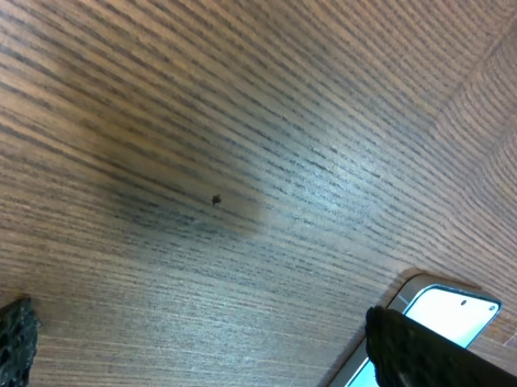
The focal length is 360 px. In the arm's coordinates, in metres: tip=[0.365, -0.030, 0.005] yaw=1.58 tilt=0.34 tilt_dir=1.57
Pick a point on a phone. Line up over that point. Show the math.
Phone: pixel (451, 307)
Going straight down, the gripper lands at: (186, 280)
Gap right in the picture ≈ 0.123 m
Gap up in the picture ≈ -0.042 m
Picture right, in the arm's axes = (cos(yaw), sin(yaw)) = (cos(1.58), sin(1.58)) = (-0.009, 1.000)
Picture up, in the arm's axes = (-sin(yaw), cos(yaw)) = (-1.000, -0.009)
Move = gap right × picture right + gap up × picture up = 0.123 × (-0.009, 1.000) + (-0.042) × (-1.000, -0.009) = (0.041, 0.123) m
Goal = tip + move = (0.365, -0.030) + (0.041, 0.123) = (0.406, 0.093) m
Length of the move = √(0.041² + 0.123²) = 0.130 m
Lined up to begin with (within 0.02 m)? 0.130 ≥ 0.02, so no
